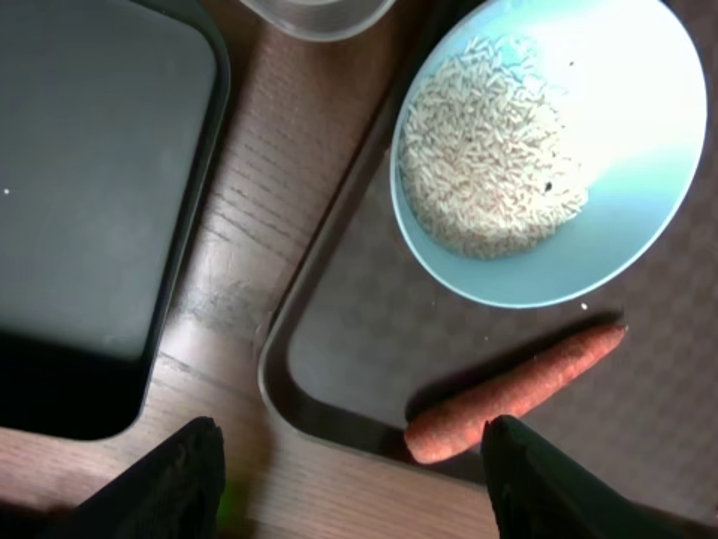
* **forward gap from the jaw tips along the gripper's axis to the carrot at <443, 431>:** 120 mm
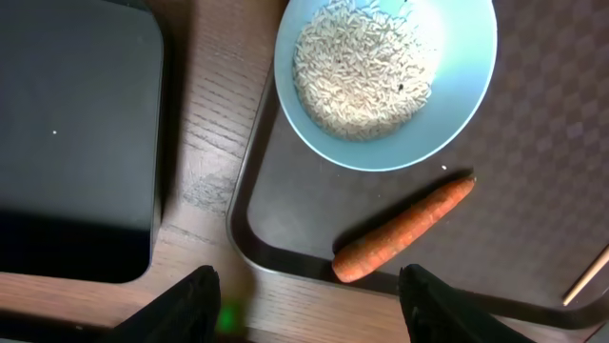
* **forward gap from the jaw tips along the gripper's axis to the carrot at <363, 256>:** 118 mm
